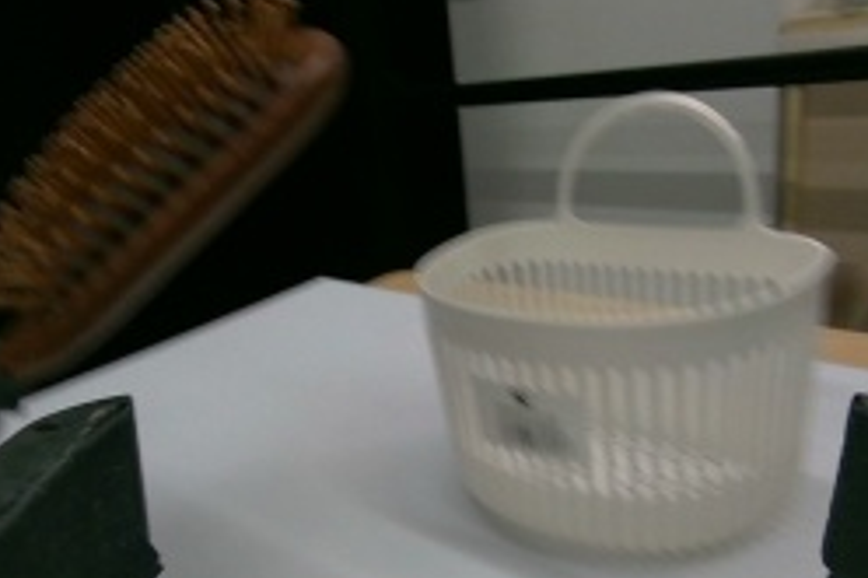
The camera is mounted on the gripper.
Which way should the handle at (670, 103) slide to get farther from the centre of the photo, right or left? Return JSON.
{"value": "right"}
Would it be a mistake to describe the handle as being to the right of the hairbrush in this photo? Return JSON.
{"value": "no"}
If this image were displayed mirrored, would the hairbrush show up on the right or left half? Return JSON.
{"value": "right"}
If a sensor reports each object's distance from the lens in meters, which reading would be higher, the handle or the hairbrush? Return JSON.
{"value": "the handle"}
